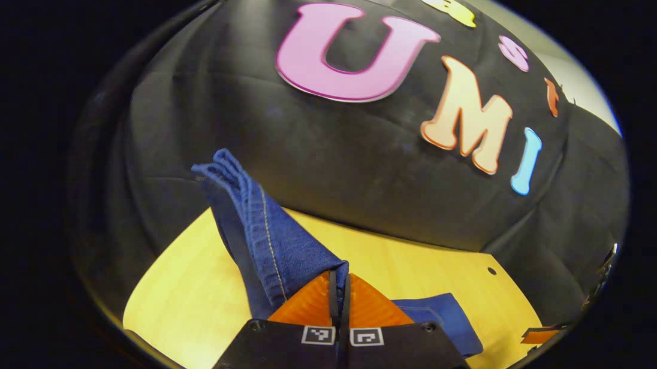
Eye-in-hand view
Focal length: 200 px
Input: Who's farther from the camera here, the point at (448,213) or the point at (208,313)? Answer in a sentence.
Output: The point at (448,213) is further.
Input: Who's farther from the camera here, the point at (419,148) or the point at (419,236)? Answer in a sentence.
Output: The point at (419,236) is further.
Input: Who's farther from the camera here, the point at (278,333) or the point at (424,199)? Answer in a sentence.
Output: The point at (424,199) is further.
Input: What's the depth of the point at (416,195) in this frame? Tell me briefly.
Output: Roughly 461 mm.
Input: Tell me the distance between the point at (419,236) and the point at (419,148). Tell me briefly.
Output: Straight line: 321 mm.
